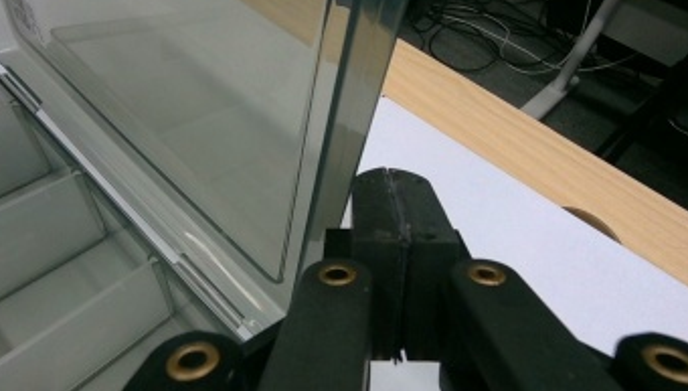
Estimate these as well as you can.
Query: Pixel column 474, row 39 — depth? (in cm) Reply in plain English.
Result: About 164.1cm.
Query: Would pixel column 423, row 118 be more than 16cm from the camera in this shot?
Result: Yes
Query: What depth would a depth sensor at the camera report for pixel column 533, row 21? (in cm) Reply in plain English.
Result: Roughly 180.8cm from the viewpoint.
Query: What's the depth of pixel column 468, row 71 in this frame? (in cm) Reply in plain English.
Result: The depth is 149.9cm.
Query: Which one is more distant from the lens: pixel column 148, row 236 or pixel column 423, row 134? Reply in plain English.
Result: I'd go with pixel column 423, row 134.
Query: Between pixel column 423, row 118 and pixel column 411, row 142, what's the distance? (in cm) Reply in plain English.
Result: I get 6.0cm.
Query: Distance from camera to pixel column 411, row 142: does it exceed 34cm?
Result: No
